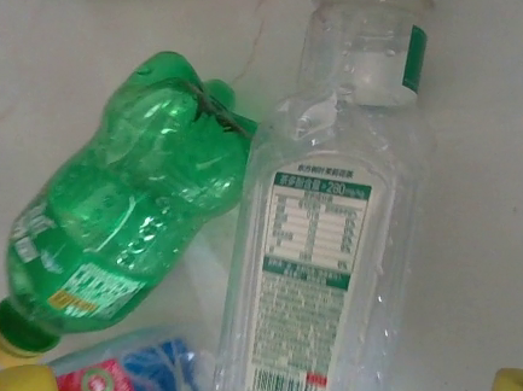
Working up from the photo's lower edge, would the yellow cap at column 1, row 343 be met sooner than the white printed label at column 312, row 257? yes
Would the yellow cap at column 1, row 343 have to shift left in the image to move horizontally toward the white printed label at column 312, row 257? no
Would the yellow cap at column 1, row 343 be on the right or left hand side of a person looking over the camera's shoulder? left
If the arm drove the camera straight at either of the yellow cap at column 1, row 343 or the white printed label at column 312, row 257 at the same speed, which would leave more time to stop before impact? the yellow cap
